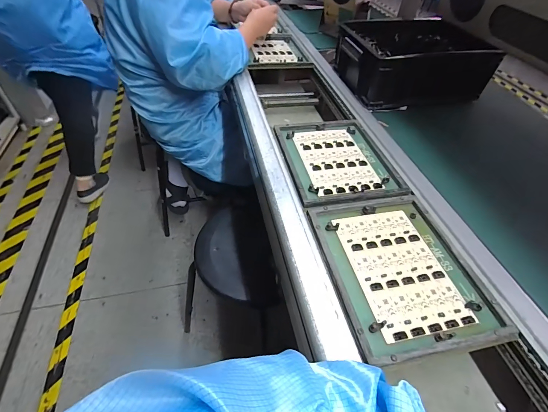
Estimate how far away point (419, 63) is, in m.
0.710
